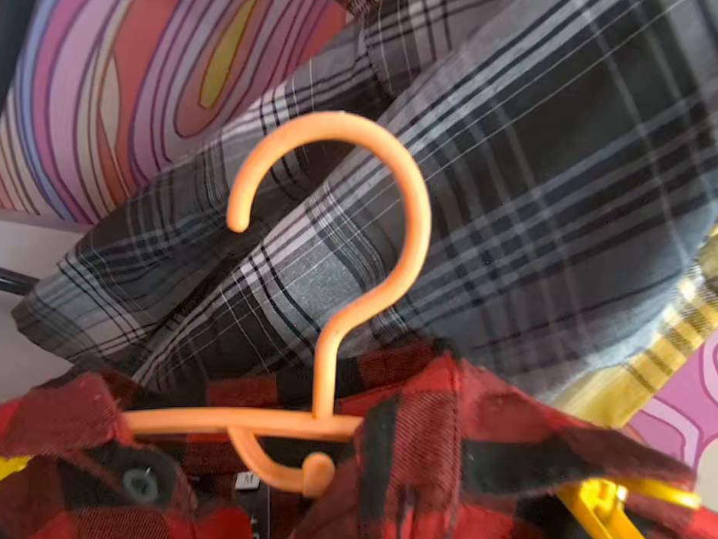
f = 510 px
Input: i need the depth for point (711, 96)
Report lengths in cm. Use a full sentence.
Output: From the lens, point (711, 96) is about 15.9 cm away.
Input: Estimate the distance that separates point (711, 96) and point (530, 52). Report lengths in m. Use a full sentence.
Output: Point (711, 96) and point (530, 52) are 0.050 m apart.
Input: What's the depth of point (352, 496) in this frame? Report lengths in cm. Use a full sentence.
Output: Point (352, 496) appears at a camera distance of 14.7 cm.
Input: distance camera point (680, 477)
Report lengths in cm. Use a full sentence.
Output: Point (680, 477) is at a depth of 14.4 cm.
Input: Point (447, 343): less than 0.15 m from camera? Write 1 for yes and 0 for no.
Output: 0
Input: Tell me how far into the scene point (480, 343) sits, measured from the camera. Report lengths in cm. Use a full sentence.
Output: The z-distance from the camera to point (480, 343) is 19.3 cm.
